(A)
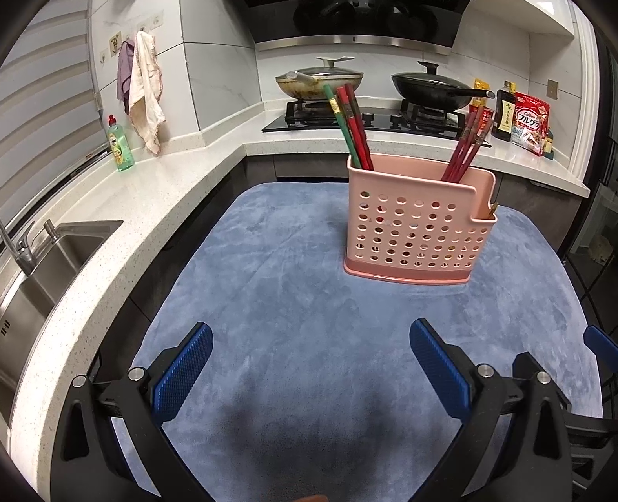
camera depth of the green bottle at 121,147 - 0.610 m
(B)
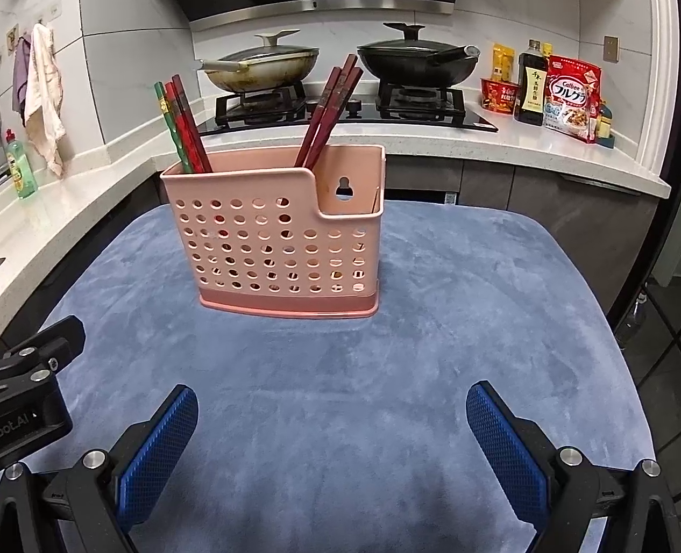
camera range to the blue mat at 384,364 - 0.268 m
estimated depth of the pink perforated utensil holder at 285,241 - 0.264 m
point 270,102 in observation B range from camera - 0.822 m
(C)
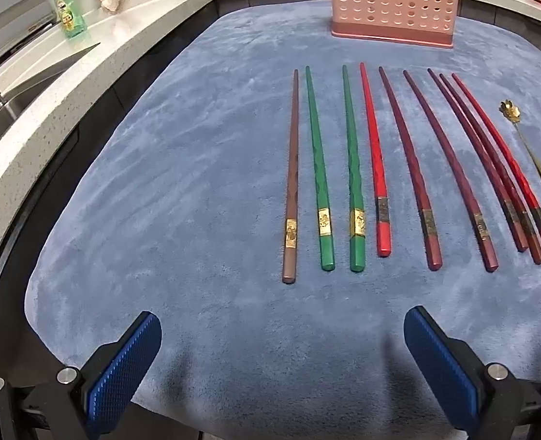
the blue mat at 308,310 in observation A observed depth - 0.277 m
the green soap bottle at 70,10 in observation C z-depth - 0.608 m
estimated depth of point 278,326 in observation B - 0.305 m
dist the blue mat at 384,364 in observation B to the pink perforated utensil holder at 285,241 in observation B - 0.129 m
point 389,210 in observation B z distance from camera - 0.474 m
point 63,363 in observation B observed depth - 0.098 m
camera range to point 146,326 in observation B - 0.303 m
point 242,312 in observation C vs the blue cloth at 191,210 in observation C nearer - Point 242,312 in observation C
